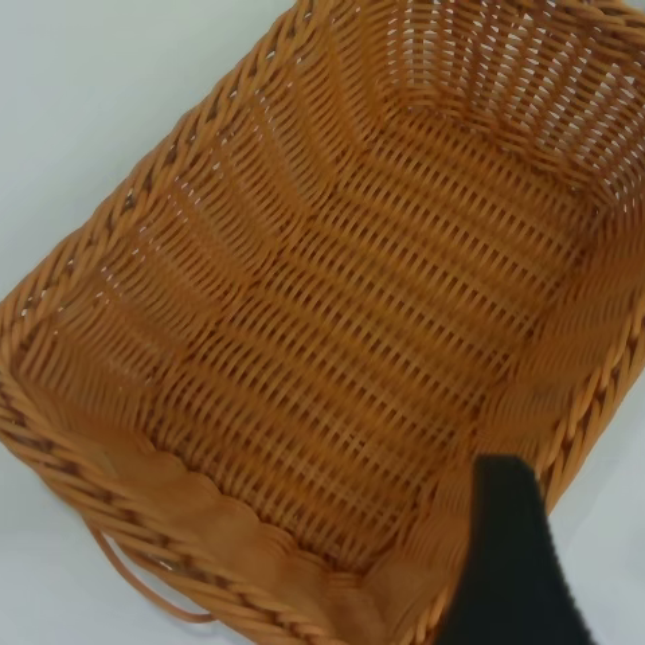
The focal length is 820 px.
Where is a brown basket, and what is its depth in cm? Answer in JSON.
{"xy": [374, 311], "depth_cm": 43.8}
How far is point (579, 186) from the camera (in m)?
0.46
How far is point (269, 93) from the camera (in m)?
0.42
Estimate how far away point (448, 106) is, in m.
0.48
